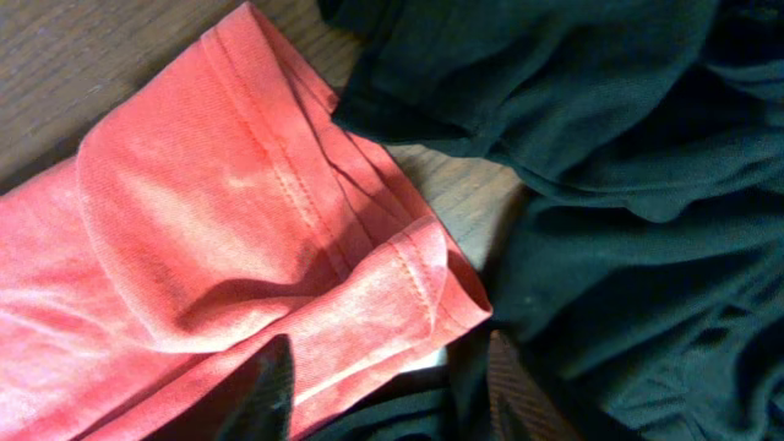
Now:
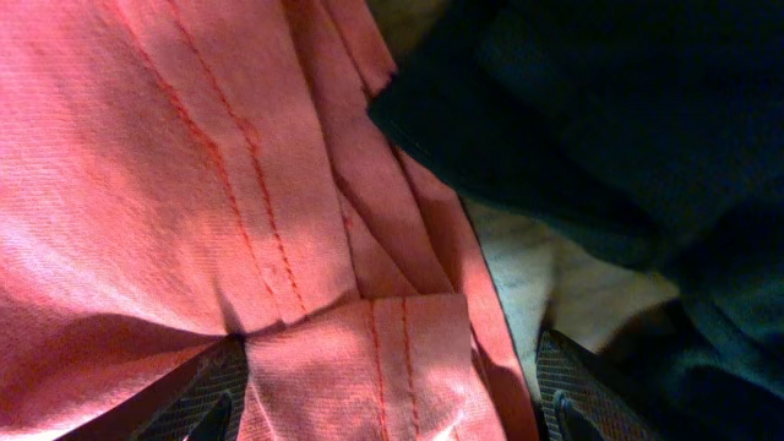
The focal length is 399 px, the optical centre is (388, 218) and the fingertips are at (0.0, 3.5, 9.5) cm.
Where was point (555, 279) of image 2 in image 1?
[456, 187]
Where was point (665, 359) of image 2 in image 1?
[524, 211]
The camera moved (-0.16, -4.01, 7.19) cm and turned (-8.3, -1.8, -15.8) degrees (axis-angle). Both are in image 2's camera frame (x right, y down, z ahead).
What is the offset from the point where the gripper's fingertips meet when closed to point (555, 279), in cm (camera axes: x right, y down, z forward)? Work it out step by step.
In image 1: (456, 187)
Lens distortion: small
With the camera's turn undone = (456, 187) rotated by (8.3, 1.8, 15.8) degrees = (484, 150)
Disparity in y = 150 - 279 = -129 px
Pixels from centre = 150 - 218 = -68 px
Depth = (focal length × move down - pixels from centre × move ahead) / disparity = (399 × (-4.01) - (-68) × 7.19) / (-129) = (-1599.99 - (-488.92)) / (-129) = -1111.07 / (-129) = 8.6 cm
Right of the camera = (x - centre x) × depth / focal length = (555 - 388) × 8.6 / 399 = 3.6 cm
Down from the camera = (y - centre y) × depth / focal length = (279 - 218) × 8.6 / 399 = 1.3 cm
Offset = (right, down, depth) - fingertips = (3.6, 1.3, 8.6) - (0.0, 3.5, 9.5) = (3.6, -2.2, -0.9) cm
Between the fingers? no
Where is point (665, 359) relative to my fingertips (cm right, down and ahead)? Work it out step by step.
In image 1: (524, 211)
Lens distortion: small
With the camera's turn undone = (524, 211) rotated by (8.3, 1.8, 15.8) degrees = (544, 193)
Disparity in y = 193 - 359 = -166 px
Pixels from centre = 193 - 218 = -25 px
Depth = (focal length × move down - pixels from centre × move ahead) / disparity = (399 × (-4.01) - (-25) × 7.19) / (-166) = (-1599.99 - (-179.75)) / (-166) = -1420.24 / (-166) = 8.6 cm
Right of the camera = (x - centre x) × depth / focal length = (665 - 388) × 8.6 / 399 = 6.0 cm
Down from the camera = (y - centre y) × depth / focal length = (359 - 218) × 8.6 / 399 = 3.0 cm
Offset = (right, down, depth) - fingertips = (6.0, 3.0, 8.6) - (0.0, 3.5, 9.5) = (6.0, -0.5, -0.9) cm
Between the fingers? no
